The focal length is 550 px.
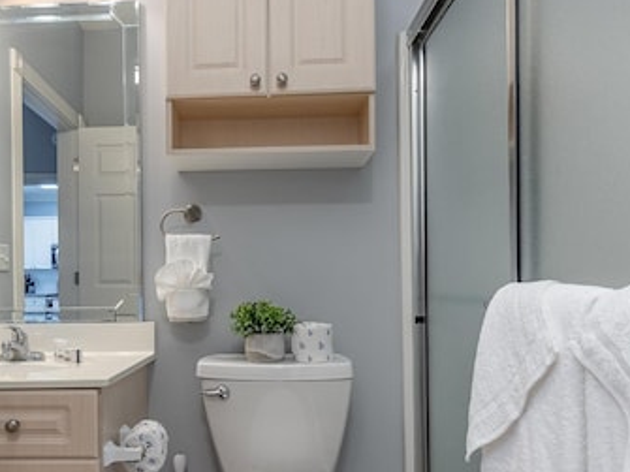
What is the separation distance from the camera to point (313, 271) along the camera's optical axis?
1.81m

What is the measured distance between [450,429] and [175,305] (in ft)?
2.81

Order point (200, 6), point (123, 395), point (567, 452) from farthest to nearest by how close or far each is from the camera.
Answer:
point (200, 6)
point (123, 395)
point (567, 452)

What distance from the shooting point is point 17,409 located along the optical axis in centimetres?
109

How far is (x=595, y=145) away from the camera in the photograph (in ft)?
3.02

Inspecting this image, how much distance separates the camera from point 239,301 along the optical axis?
1.77m

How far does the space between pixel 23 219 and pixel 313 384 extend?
1.09 meters

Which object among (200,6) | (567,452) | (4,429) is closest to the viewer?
(567,452)

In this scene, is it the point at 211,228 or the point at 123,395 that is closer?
the point at 123,395

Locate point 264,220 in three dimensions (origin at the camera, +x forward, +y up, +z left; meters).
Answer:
(1.81, 0.04, 0.17)

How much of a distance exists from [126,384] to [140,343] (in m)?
0.30

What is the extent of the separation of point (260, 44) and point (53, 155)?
765 millimetres

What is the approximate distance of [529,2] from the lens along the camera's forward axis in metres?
1.11

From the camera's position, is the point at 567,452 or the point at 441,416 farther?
the point at 441,416

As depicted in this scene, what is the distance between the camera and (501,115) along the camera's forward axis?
1220mm

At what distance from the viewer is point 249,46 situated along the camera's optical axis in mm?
1616

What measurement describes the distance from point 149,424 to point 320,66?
110cm

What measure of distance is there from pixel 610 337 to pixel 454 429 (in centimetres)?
88

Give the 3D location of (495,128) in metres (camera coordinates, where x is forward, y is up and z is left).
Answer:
(1.25, 0.22, -0.36)

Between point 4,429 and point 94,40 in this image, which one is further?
point 94,40

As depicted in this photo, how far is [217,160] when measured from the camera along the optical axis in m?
1.70

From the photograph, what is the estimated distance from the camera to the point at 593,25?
94cm

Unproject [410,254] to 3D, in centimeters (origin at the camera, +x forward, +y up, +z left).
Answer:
(181, -7, -29)
